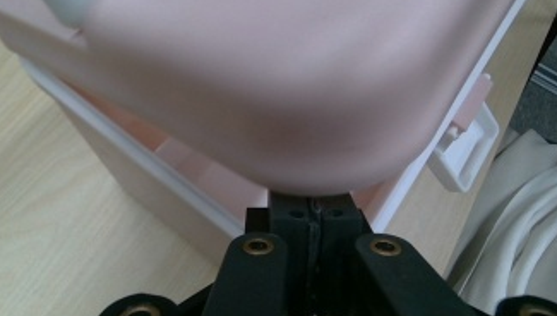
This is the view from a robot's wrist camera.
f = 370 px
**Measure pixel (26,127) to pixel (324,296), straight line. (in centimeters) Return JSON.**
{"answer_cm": 26.9}

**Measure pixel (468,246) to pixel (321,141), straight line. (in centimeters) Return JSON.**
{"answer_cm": 33.6}

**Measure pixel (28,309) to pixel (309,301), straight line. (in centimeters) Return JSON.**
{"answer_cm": 21.2}

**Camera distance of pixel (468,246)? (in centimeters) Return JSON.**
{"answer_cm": 36.1}

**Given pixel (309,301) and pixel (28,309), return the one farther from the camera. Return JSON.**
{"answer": "pixel (28,309)"}

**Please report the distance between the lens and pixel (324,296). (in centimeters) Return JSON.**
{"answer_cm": 8.3}

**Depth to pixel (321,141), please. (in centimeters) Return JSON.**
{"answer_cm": 8.8}

